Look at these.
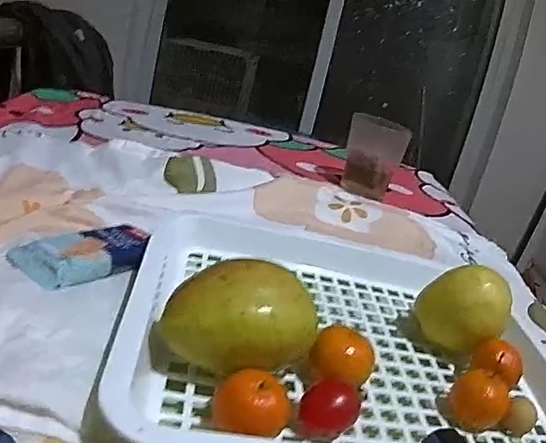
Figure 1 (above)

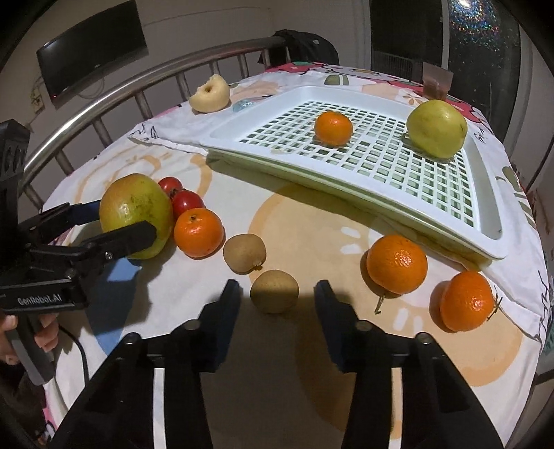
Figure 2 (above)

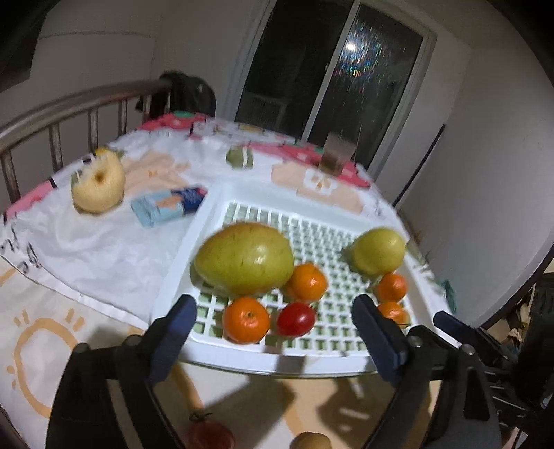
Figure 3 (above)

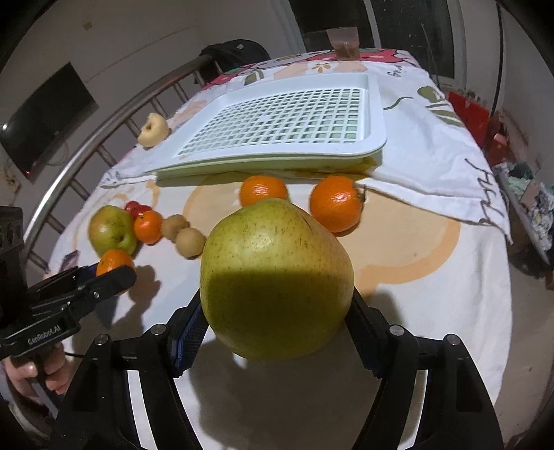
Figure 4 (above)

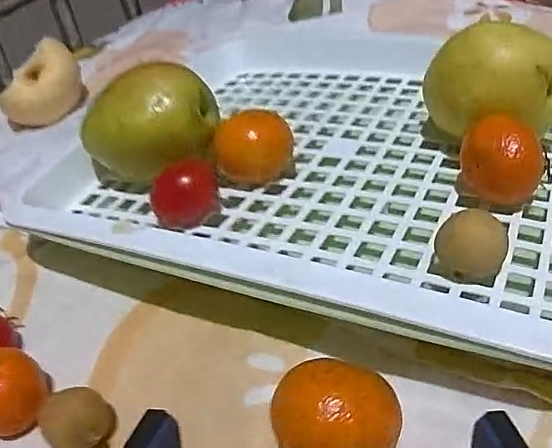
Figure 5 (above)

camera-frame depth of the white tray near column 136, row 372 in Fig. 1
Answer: approximately 222 mm
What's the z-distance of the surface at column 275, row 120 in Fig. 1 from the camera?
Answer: approximately 2243 mm
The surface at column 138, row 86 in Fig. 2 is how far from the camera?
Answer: approximately 387 mm
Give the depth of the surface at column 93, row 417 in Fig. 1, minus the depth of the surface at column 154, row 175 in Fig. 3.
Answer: -86 mm
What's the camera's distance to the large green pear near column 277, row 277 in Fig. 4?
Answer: approximately 69 mm
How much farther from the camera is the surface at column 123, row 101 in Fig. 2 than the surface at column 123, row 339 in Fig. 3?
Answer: 255 mm
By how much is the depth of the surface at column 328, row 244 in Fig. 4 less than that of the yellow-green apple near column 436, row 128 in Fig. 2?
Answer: 72 mm
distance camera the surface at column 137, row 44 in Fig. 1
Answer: approximately 2000 mm
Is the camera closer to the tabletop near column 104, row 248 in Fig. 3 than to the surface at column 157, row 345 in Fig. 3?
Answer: no
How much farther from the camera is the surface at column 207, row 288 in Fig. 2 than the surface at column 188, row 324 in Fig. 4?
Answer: 59 mm
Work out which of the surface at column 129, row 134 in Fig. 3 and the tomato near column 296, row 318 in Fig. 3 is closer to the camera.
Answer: the tomato near column 296, row 318 in Fig. 3
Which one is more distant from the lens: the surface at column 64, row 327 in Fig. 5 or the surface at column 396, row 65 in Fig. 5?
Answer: the surface at column 396, row 65 in Fig. 5
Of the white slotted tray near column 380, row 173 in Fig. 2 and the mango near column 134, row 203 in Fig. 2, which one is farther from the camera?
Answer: the white slotted tray
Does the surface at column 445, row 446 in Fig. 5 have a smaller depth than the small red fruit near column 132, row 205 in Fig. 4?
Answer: yes
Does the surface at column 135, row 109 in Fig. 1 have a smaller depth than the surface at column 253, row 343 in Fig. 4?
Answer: no
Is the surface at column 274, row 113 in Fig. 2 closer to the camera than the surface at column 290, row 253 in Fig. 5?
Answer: no
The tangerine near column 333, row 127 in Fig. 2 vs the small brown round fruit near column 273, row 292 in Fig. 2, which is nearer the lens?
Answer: the small brown round fruit
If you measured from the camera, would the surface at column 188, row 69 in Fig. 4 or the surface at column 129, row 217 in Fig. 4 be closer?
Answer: the surface at column 129, row 217 in Fig. 4
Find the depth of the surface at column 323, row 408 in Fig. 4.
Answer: approximately 85 mm
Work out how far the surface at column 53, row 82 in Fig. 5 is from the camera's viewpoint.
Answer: approximately 421 mm
